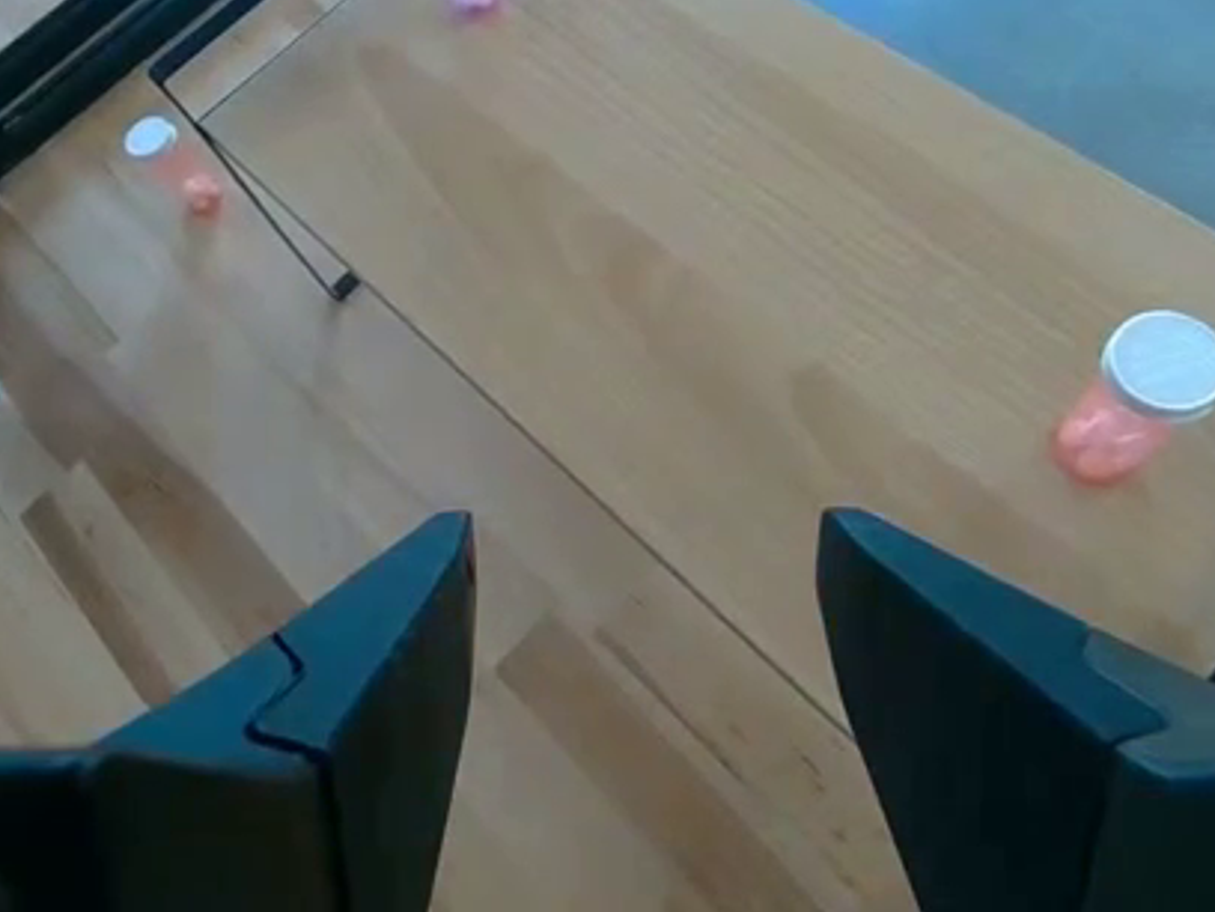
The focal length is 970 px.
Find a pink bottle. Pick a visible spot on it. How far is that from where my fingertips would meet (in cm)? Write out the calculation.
Where the fingertips would meet: pixel (664, 547), depth ≈ 10.9 cm
Pink bottle: pixel (1162, 380), depth ≈ 22.9 cm
Ahead = object depth - fingertip depth = 22.9 - 10.9 = 12.0 cm
Right of the fingertips ≈ 13.1 cm
Down from the fingertips ≈ -1.9 cm
Distance = √(ahead² + right² + down²) = √(12.0² + 13.1² + (-1.9)²) = 17.9 cm
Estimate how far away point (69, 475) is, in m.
0.524
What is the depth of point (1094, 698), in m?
0.065
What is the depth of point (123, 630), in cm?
48.0
